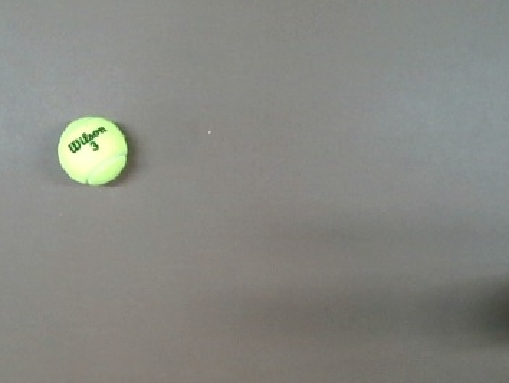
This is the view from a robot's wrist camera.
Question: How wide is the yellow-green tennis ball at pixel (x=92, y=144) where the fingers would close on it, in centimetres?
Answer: Something like 6.8 cm.

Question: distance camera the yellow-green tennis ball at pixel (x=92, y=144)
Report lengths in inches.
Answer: Depth: 21.3 in.

